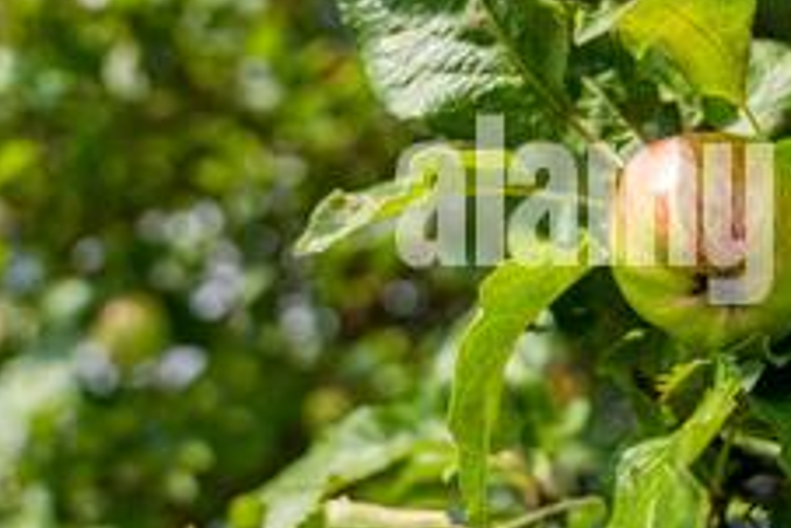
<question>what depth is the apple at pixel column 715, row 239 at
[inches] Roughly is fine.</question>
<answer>Roughly 21 in from the viewpoint.</answer>
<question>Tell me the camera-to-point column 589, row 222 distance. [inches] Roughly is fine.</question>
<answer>Roughly 23 in.</answer>
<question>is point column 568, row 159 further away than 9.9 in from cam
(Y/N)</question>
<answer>Y</answer>
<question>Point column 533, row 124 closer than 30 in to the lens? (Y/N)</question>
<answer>Y</answer>
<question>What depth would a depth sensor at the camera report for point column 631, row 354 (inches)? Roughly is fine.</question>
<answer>Its depth is about 23 in.</answer>
